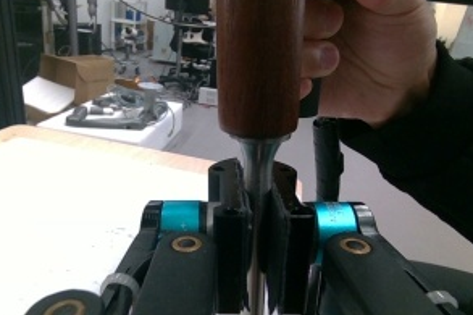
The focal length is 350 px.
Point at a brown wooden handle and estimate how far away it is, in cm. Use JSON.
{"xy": [260, 4], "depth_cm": 7.5}
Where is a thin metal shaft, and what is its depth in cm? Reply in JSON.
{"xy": [259, 149], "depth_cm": 8.7}
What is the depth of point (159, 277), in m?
0.06
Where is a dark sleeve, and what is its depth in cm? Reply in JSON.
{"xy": [465, 152], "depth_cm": 21.4}
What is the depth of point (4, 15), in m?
1.19
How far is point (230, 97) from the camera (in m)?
0.08
